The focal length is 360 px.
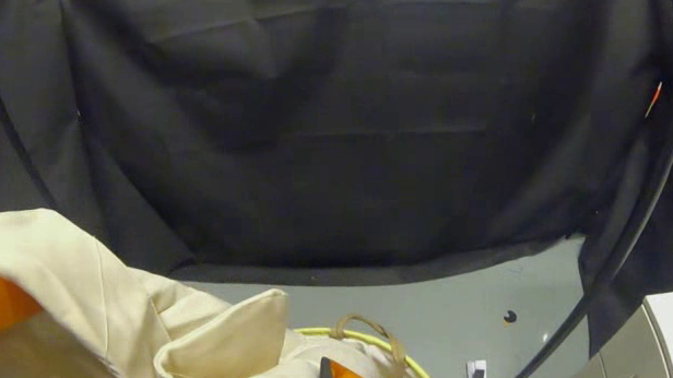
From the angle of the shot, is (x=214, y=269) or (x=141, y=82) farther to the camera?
(x=214, y=269)

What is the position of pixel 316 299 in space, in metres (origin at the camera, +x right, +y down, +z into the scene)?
(-0.056, 0.364, 0.964)

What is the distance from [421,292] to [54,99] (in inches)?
47.42

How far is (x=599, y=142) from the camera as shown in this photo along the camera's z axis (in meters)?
0.774

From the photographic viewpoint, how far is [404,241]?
3.213 feet

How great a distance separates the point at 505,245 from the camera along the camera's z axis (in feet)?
3.309

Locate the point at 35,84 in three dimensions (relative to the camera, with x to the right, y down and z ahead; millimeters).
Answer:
(-775, -339, 619)

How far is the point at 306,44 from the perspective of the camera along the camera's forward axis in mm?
700

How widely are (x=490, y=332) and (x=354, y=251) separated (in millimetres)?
471

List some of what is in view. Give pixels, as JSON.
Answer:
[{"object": "cream cotton garment", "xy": [92, 328]}]

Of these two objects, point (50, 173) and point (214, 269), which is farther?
point (214, 269)

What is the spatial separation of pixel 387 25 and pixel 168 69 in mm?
517

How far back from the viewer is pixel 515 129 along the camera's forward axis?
2.570 ft

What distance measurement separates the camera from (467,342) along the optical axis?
77.7cm

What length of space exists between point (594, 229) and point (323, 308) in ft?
2.950

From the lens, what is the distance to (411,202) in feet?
2.971

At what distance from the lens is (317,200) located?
0.913 metres
